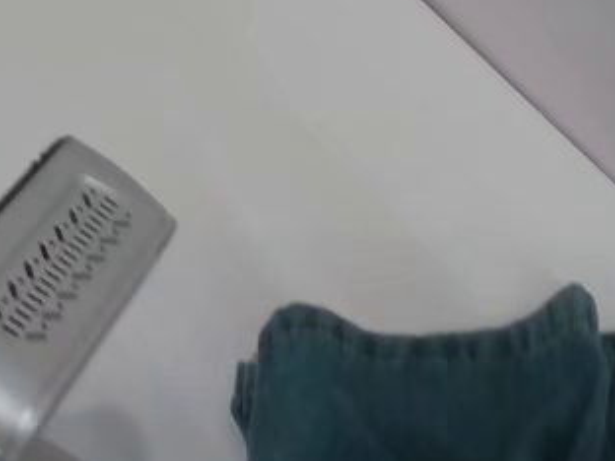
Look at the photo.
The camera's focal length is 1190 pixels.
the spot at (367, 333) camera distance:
56.9 centimeters
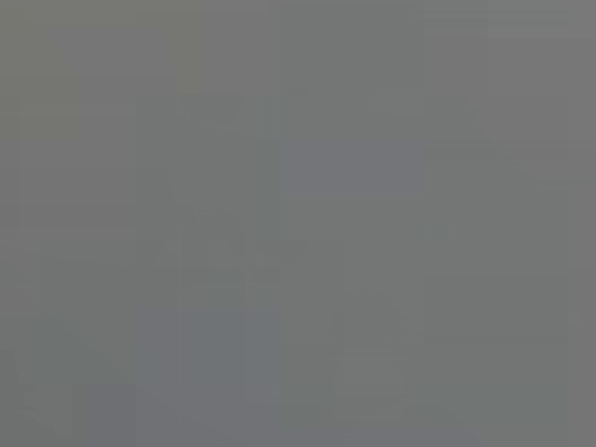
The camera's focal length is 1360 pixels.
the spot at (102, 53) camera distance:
31.1 centimeters
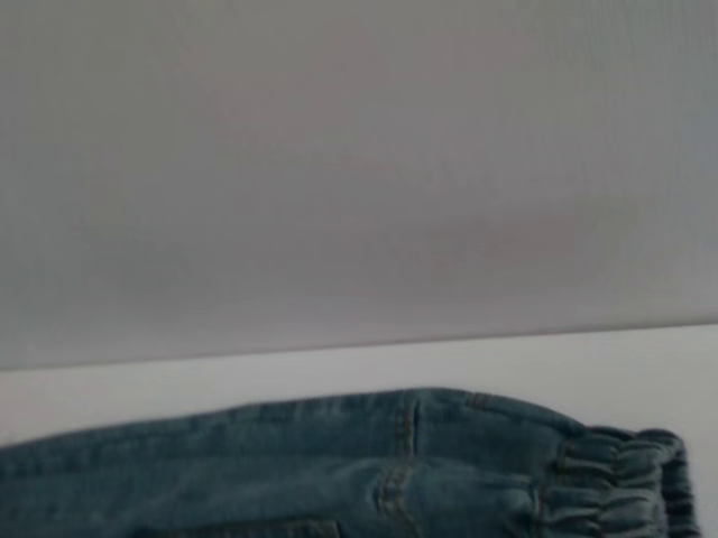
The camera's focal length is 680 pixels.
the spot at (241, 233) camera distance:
37.2 centimeters
